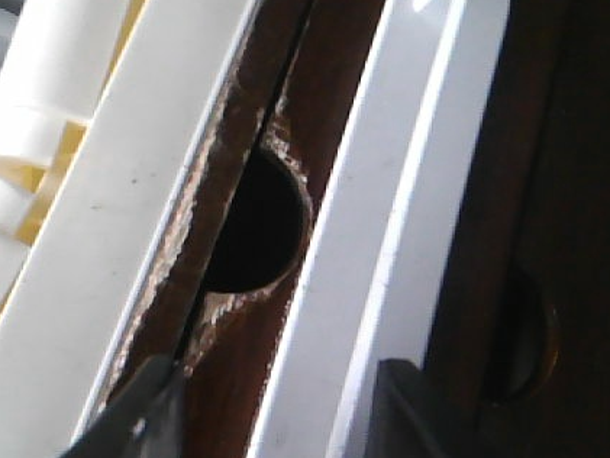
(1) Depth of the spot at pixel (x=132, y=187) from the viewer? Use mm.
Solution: around 182 mm
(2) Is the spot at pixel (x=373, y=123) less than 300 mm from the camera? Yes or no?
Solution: yes
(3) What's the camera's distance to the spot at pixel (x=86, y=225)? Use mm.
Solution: around 177 mm
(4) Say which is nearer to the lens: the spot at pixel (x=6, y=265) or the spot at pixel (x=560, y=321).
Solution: the spot at pixel (x=6, y=265)
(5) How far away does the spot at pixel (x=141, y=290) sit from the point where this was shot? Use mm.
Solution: around 177 mm
